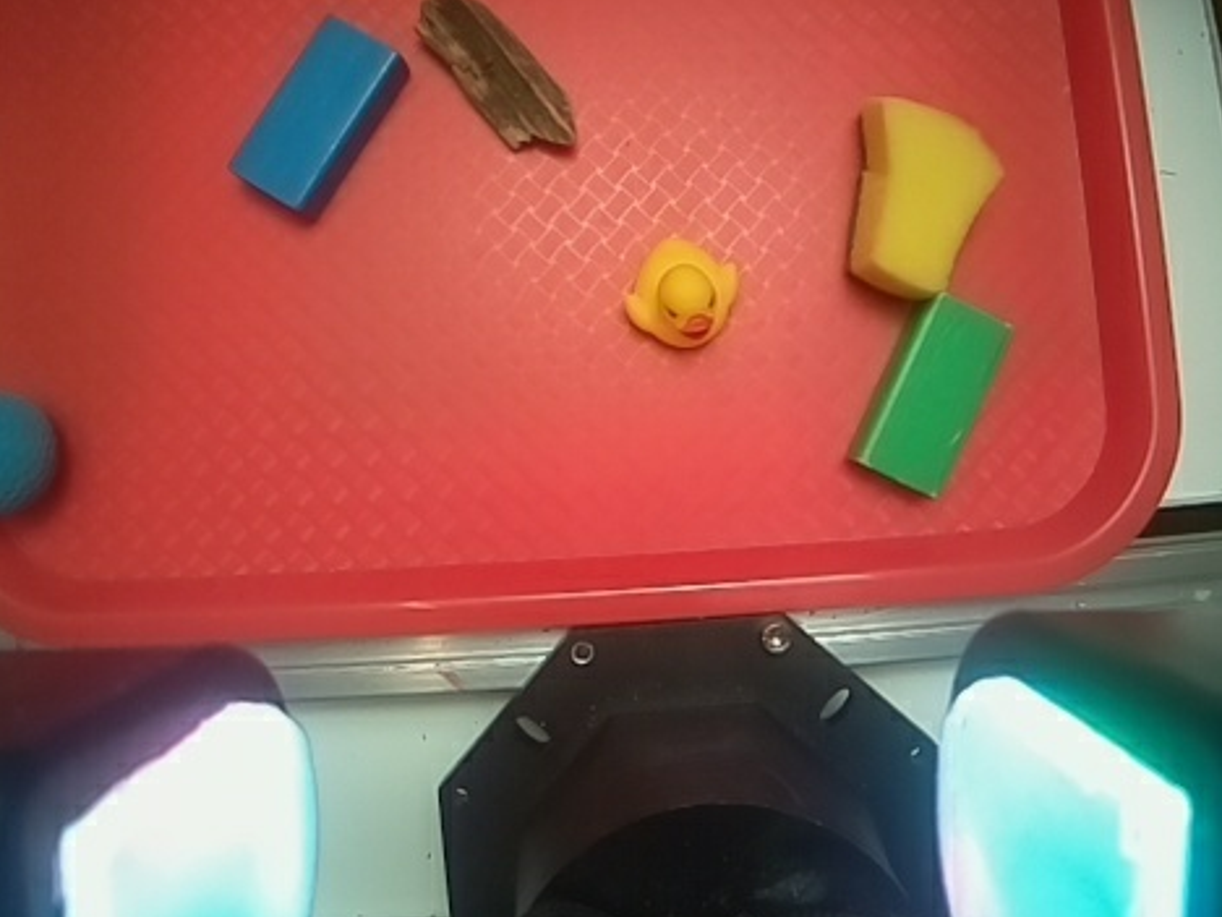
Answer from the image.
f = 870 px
In the actual world, the chip seen at column 500, row 66 is how far from the red tray seen at column 539, row 586, in m? Number only.

0.169

The blue block length, in m? Number only.

0.062

Tell me the width of the blue block in the real world. Give it in m. Number only.

0.032

Compute the norm of the vector from the duck seen at column 685, row 296 to the blue block seen at column 319, row 116. Give it in m. Number only.

0.132

